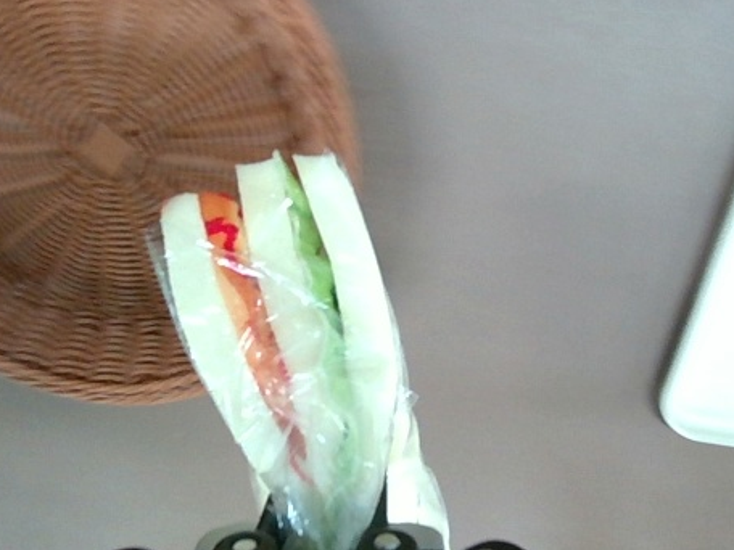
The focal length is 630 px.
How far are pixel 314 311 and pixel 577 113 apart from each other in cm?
27.8

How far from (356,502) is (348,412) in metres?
0.018

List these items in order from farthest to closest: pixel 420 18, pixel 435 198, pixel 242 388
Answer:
pixel 435 198 → pixel 420 18 → pixel 242 388

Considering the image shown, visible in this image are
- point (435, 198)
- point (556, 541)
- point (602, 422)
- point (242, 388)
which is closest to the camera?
point (242, 388)

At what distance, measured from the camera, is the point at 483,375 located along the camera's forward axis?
16.71 inches

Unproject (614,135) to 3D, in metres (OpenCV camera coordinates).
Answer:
(0.146, -0.083, 0.359)

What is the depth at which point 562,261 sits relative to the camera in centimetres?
39.0

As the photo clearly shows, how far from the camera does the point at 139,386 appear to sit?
1.263 ft

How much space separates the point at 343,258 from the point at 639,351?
1.095 feet

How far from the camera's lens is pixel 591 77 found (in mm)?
349

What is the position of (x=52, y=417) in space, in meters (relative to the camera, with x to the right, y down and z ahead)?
(-0.225, 0.102, 0.466)

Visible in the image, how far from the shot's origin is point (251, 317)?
136 millimetres

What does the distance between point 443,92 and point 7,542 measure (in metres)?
0.482

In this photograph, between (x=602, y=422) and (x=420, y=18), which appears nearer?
(x=420, y=18)

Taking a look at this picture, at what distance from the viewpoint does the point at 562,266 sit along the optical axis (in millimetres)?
391

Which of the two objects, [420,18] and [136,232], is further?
[136,232]

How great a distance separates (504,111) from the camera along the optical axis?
360 mm

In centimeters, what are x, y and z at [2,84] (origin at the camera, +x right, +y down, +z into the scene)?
(-20.2, -10.6, 36.6)

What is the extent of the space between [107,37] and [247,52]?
0.249ft

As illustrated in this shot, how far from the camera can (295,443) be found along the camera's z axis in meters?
0.129

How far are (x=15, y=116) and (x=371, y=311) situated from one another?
32.5cm

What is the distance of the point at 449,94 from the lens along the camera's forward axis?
0.359 meters

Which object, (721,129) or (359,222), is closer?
(359,222)
